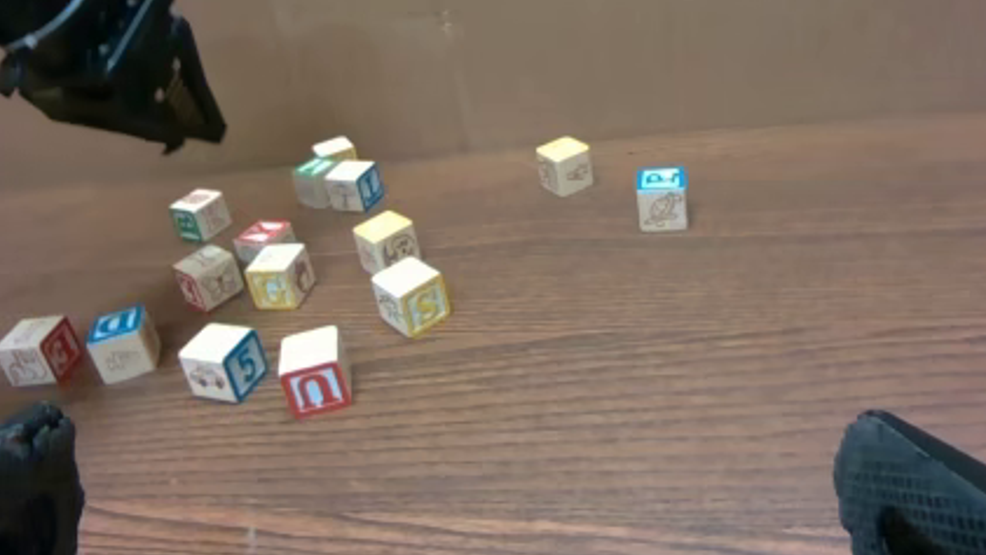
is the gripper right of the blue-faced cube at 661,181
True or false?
False
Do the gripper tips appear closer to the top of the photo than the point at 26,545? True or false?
True
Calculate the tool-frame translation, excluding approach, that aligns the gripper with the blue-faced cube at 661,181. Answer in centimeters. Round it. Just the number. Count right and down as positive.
(11, 14)
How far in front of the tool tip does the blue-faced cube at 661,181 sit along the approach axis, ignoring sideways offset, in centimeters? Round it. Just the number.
36
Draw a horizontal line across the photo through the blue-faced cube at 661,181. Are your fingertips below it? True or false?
True
